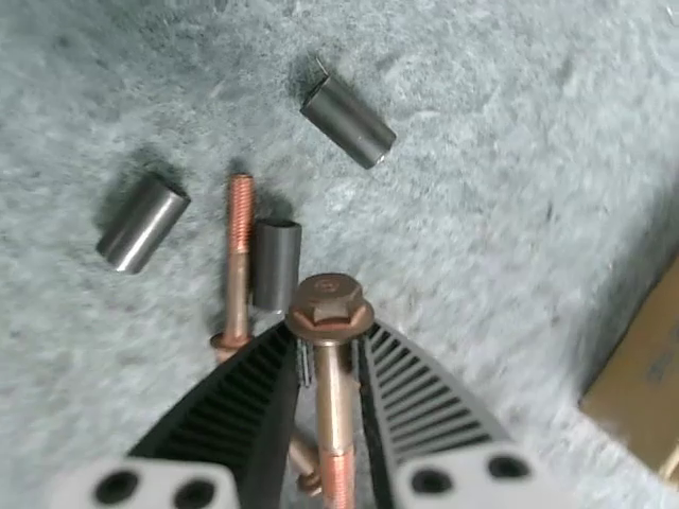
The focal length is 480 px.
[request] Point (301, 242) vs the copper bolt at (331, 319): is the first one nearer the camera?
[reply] no
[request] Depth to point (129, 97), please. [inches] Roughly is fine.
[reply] 7 in
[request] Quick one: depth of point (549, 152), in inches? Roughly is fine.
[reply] 8 in
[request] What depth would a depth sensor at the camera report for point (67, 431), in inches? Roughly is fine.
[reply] 8 in
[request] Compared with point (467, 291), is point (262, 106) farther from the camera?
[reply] no
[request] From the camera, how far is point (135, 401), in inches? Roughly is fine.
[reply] 8 in
